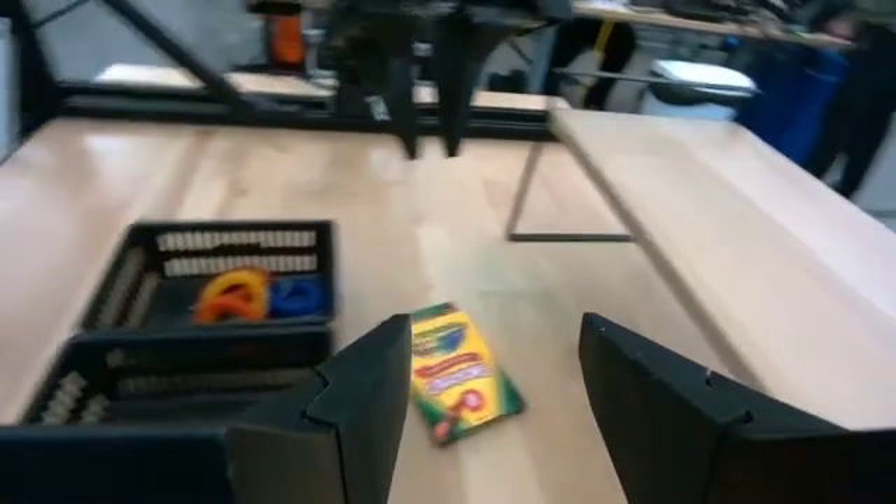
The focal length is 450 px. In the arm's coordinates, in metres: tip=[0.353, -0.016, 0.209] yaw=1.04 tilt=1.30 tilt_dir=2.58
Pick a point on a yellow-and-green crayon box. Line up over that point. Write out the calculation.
Yellow-and-green crayon box: pixel (465, 394)
Spot straight below the gripper: below the picture
Error right in the picture ≈ 0.022 m
Error up in the picture ≈ 0.127 m
Picture right, in the arm's axes = (cos(yaw), sin(yaw)) = (cos(1.04), sin(1.04)) = (0.506, 0.862)
Picture up, in the arm's axes = (-sin(yaw), cos(yaw)) = (-0.862, 0.506)
Move = error right × picture right + error up × picture up = 0.022 × (0.506, 0.862) + 0.127 × (-0.862, 0.506) = (-0.098, 0.083) m
Goal = tip + move = (0.353, -0.016) + (-0.098, 0.083) = (0.255, 0.067) m
Distance to move = √((-0.098)² + 0.083²) = 0.128 m
Lined up before moving (within 0.02 m)? 0.128 ≥ 0.02, so no
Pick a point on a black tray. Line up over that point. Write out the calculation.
Black tray: pixel (172, 254)
Spot straight below the gripper: below the picture
Error right in the picture ≈ -0.225 m
Error up in the picture ≈ 0.221 m
Picture right, in the arm's axes = (cos(yaw), sin(yaw)) = (cos(1.04), sin(1.04)) = (0.506, 0.862)
Picture up, in the arm's axes = (-sin(yaw), cos(yaw)) = (-0.862, 0.506)
Move = error right × picture right + error up × picture up = -0.225 × (0.506, 0.862) + 0.221 × (-0.862, 0.506) = (-0.304, -0.082) m
Goal = tip + move = (0.353, -0.016) + (-0.304, -0.082) = (0.049, -0.098) m
Distance to move = √((-0.304)² + (-0.082)²) = 0.315 m
Lined up before moving (within 0.02 m)? 0.315 ≥ 0.02, so no
